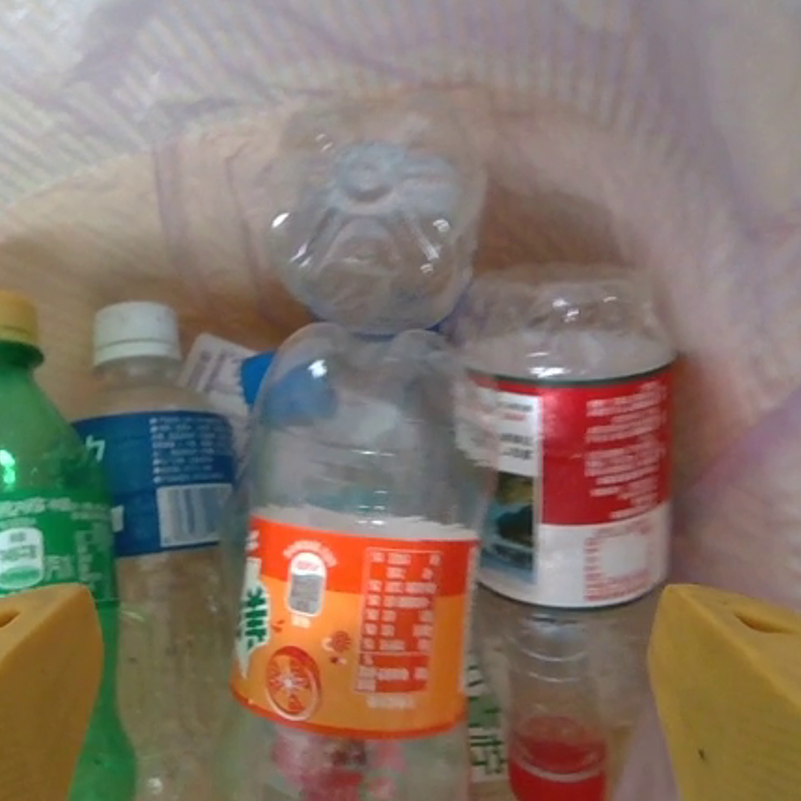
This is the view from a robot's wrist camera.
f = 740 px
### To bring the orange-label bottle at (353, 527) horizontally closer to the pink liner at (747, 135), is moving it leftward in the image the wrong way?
yes

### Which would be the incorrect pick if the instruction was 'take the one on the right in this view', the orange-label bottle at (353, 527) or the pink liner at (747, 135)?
the orange-label bottle

